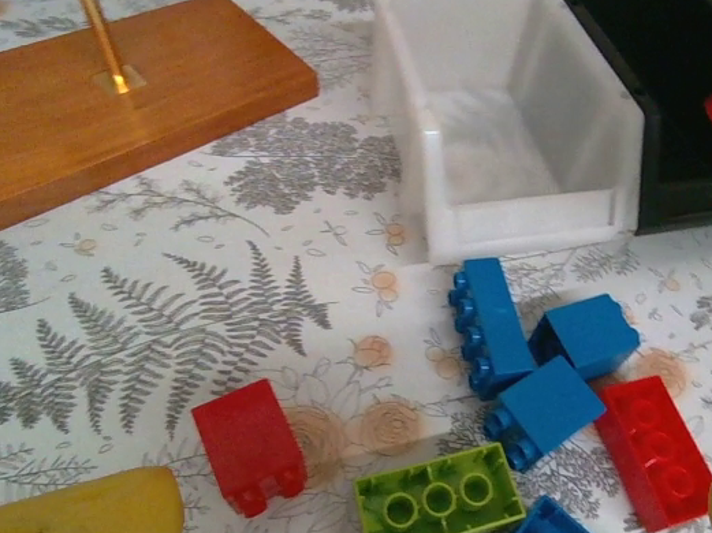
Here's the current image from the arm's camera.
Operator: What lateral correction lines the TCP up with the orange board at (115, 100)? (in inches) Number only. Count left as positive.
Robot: +8
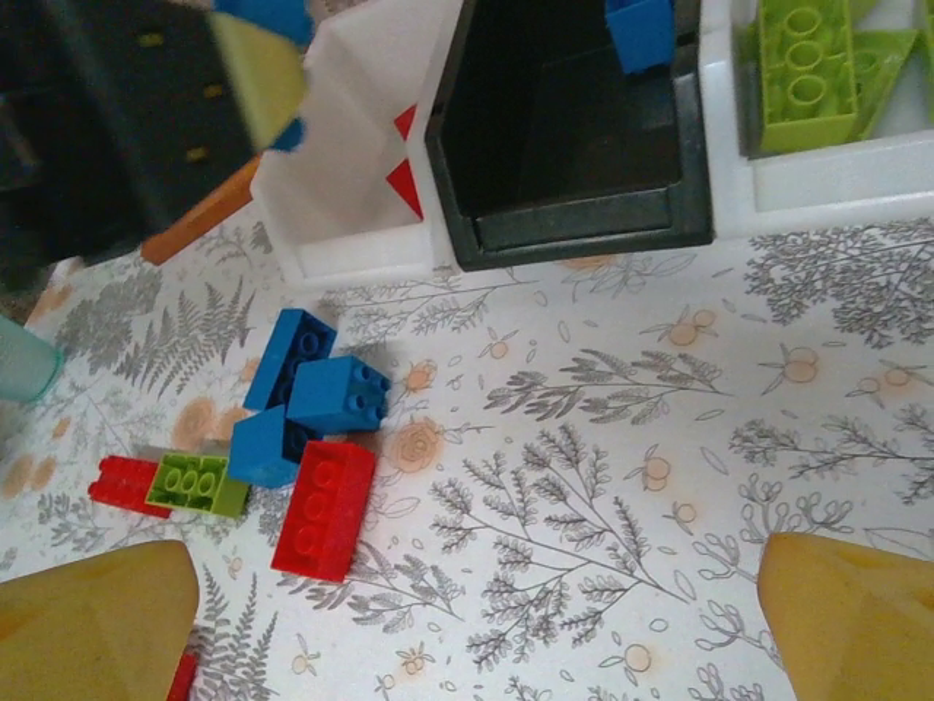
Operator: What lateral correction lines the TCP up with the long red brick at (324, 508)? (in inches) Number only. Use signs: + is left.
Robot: +3
